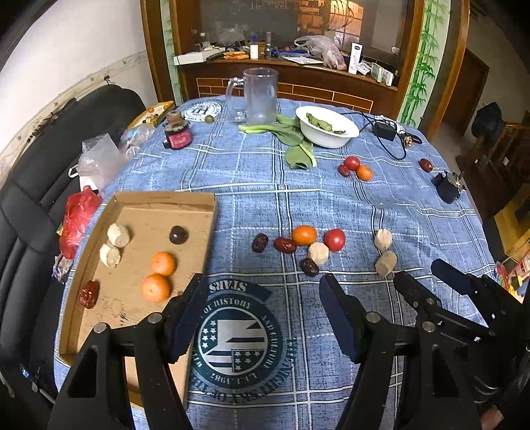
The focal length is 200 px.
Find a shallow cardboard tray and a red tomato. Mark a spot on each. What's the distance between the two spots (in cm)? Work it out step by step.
Shallow cardboard tray: pixel (148, 215), depth ≈ 30.5 cm
Red tomato: pixel (334, 237), depth ≈ 26.5 cm
Difference in the image plane ≈ 29.3 cm
Depth difference = 30.5 - 26.5 = 4.0 cm
Distance = √(difference in the image plane² + depth difference²) = √(29.3² + 4.0²) = 29.6 cm
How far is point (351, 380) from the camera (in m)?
0.172
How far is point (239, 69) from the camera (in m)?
0.800
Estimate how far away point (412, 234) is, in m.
0.272
